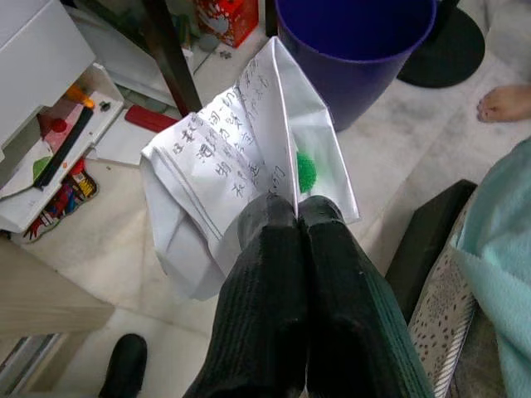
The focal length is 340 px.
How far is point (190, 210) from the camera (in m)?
0.12
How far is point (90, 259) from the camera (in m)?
0.73
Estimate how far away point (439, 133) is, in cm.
84.4
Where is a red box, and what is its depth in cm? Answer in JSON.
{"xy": [229, 20], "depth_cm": 84.2}
